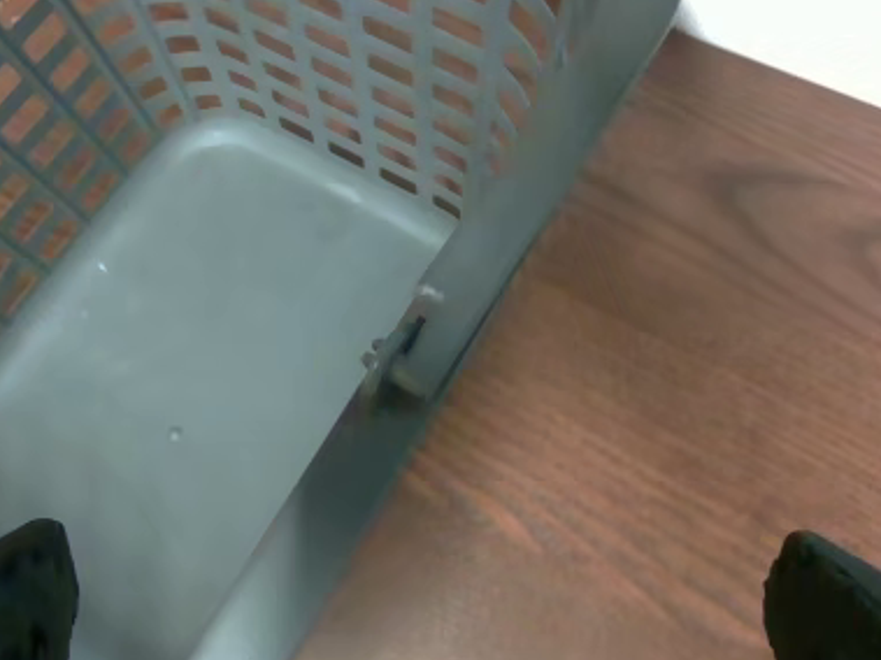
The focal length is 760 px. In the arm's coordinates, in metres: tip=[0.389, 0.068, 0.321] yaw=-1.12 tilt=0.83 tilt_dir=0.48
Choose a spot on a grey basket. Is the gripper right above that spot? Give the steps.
Grey basket: pixel (205, 108)
Going straight down, the gripper lands at: (445, 592)
Offset right in the image ≈ -0.145 m
Offset up in the image ≈ 0.274 m
Image right, in the arm's axes = (cos(yaw), sin(yaw)) = (cos(-1.12), sin(-1.12)) = (0.436, -0.900)
Image up, in the arm's axes = (-sin(yaw), cos(yaw)) = (0.900, 0.436)
Move = offset right × image right + offset up × image up = -0.145 × (0.436, -0.900) + 0.274 × (0.900, 0.436) = (0.183, 0.250) m
New position = tip + move = (0.389, 0.068) + (0.183, 0.250) = (0.572, 0.318) m
Length of the move = √(0.183² + 0.250²) = 0.310 m
Lined up (within 0.02 m)? 0.310 ≥ 0.02, so no
